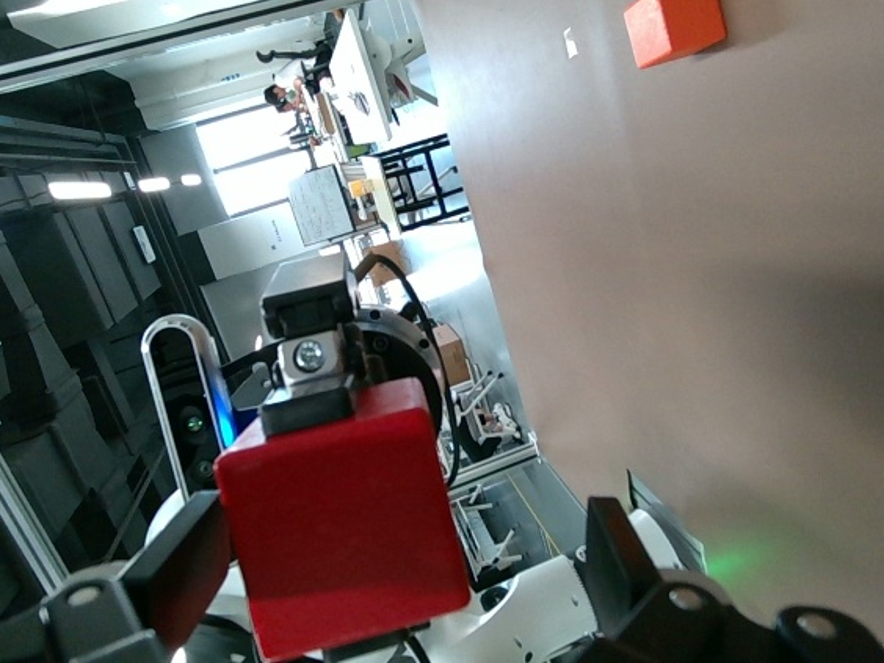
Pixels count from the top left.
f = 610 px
> If the camera's far clipping plane were pulled steadily inward, which of the red block seen at (345, 513) or the orange block seen at (676, 18) would get clipped first?
The orange block
> If you subtract the horizontal image position of the red block seen at (345, 513) from that of the orange block seen at (676, 18), measured from the left edge, is the result positive?
Yes
> Which of right or left would make the claim 'the orange block seen at (676, 18) isn't on the gripper's ___' the truth, judging by the camera view?
Left
